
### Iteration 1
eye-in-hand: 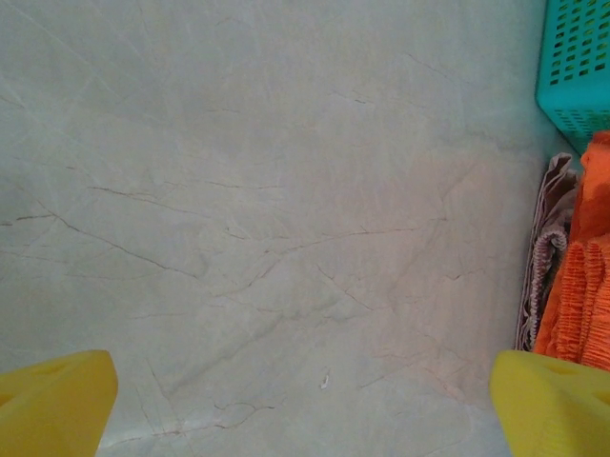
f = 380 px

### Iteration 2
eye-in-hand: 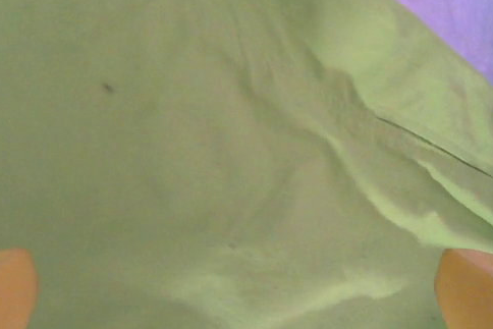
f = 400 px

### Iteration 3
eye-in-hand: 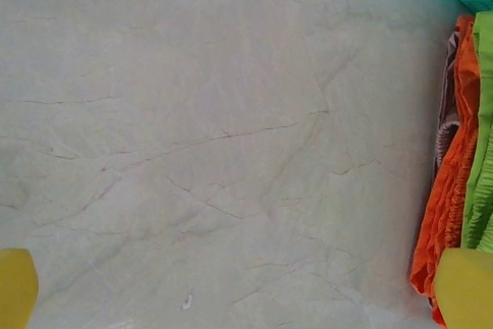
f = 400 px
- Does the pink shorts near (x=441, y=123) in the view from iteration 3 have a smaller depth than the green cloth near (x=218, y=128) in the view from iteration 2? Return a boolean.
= False
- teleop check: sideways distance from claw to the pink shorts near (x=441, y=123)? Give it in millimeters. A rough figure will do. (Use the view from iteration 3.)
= right: 219
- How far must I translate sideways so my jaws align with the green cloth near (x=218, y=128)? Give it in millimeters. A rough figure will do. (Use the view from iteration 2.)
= left: 8
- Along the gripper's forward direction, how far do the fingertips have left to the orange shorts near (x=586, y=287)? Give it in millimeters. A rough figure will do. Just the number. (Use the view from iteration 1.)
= 229
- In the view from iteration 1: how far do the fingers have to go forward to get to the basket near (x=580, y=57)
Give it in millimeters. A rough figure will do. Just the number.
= 336
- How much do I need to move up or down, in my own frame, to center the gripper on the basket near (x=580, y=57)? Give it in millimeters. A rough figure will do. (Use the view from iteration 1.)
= up: 65
